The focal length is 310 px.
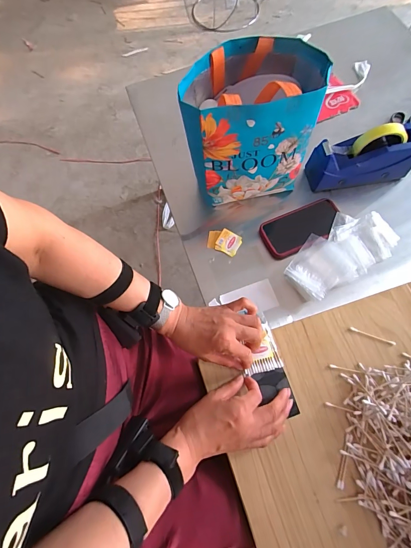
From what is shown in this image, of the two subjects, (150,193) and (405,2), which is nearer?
(150,193)

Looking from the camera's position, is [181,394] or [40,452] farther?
[181,394]

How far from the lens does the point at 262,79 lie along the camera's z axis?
1.778 feet

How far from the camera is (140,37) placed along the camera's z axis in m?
1.581

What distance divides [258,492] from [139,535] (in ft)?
0.654

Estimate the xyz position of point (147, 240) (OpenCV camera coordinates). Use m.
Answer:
(-0.233, -0.132, 1.197)

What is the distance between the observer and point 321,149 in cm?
63.7

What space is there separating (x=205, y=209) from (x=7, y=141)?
4.115ft

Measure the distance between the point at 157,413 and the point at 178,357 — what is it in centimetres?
9.1

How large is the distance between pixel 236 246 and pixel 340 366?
293mm

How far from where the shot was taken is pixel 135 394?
0.469 metres

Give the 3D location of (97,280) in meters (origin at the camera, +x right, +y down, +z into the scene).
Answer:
(-0.142, 0.007, 0.395)

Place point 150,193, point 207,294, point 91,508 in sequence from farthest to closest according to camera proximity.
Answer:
1. point 150,193
2. point 207,294
3. point 91,508

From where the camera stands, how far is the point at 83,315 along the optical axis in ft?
1.345

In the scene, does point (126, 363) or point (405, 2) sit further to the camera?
point (405, 2)

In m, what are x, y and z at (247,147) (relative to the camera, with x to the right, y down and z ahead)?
(0.072, -0.221, 0.532)

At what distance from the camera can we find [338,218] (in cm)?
64.6

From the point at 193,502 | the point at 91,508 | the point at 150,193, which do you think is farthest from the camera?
the point at 150,193

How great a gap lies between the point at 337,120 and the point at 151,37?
132.6cm

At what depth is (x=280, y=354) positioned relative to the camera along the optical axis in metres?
0.518

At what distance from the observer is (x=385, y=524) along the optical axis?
0.436 meters

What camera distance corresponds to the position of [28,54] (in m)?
1.583

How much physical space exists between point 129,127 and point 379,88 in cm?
99.9
